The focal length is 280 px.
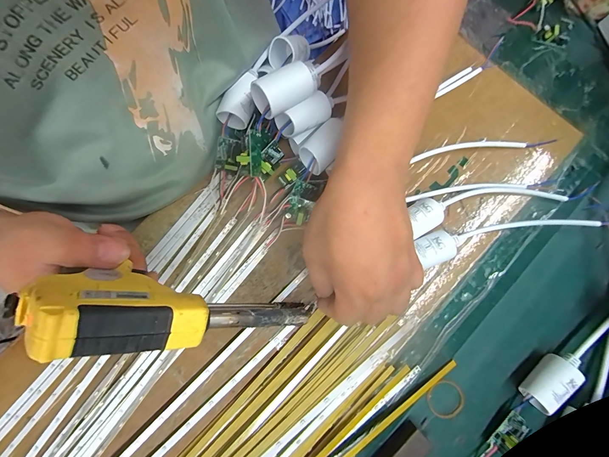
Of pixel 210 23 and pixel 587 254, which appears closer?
pixel 210 23

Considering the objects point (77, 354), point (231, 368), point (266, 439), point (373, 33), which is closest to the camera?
point (77, 354)

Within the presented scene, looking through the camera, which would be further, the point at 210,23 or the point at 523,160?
the point at 523,160

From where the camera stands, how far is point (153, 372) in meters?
0.249

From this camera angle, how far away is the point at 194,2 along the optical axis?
186mm

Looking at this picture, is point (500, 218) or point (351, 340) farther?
point (500, 218)

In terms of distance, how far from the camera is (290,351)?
0.842 feet

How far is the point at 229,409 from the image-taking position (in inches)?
9.68

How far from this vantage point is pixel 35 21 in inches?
6.48

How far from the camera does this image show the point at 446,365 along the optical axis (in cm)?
25.9

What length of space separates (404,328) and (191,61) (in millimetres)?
277

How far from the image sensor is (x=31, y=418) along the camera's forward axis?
24.5 centimetres

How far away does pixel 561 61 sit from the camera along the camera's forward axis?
0.308 meters

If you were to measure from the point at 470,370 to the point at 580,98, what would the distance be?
306 mm

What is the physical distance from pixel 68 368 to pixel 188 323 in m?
0.178

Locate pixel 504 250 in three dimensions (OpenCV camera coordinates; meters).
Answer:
(0.195, 0.022, 0.277)

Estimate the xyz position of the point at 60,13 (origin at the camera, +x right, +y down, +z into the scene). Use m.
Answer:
(-0.143, -0.125, 0.166)

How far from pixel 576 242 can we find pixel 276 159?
1.004 ft

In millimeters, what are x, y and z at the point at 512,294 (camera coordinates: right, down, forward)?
(197, 63, 269)

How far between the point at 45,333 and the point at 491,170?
362mm

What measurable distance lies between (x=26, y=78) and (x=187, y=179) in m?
0.120

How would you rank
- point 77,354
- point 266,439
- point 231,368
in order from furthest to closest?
point 231,368 → point 266,439 → point 77,354

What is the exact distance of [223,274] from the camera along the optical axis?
0.263 meters
